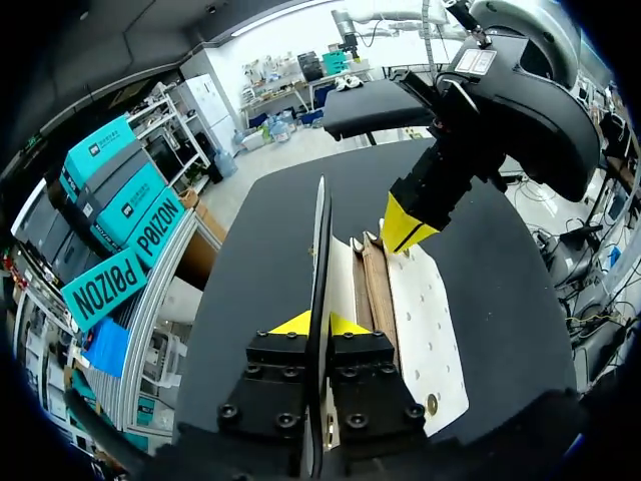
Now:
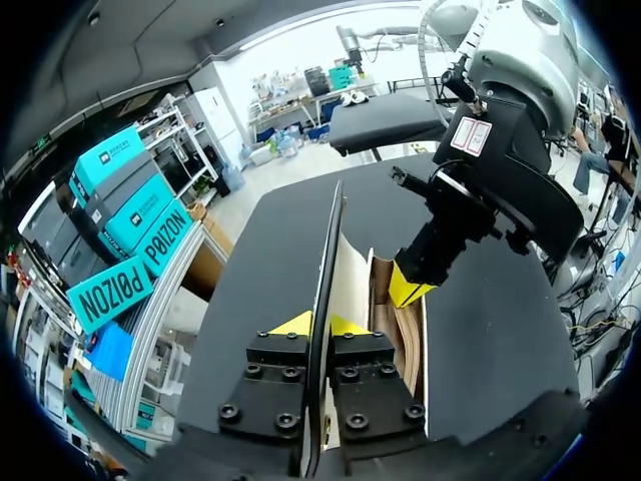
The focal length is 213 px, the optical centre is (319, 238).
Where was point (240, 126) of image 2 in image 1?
[233, 112]
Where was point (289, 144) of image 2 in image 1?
[282, 129]
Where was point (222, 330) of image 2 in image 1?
[217, 321]
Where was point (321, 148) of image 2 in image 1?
[314, 133]
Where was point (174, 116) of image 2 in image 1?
[165, 104]
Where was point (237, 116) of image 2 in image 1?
[229, 102]
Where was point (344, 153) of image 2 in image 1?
[338, 138]
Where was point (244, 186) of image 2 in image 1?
[237, 172]
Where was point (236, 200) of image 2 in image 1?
[229, 187]
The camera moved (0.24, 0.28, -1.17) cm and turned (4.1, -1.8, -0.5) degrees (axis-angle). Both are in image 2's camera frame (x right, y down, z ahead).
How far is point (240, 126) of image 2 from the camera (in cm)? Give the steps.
Match in image 1: (233, 112)
Lens distortion: too large to triangulate
Depth by eye ≈ 406.4 cm
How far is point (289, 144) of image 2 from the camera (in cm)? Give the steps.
Match in image 1: (282, 129)
Lens distortion: too large to triangulate
Depth by eye ≈ 356.4 cm
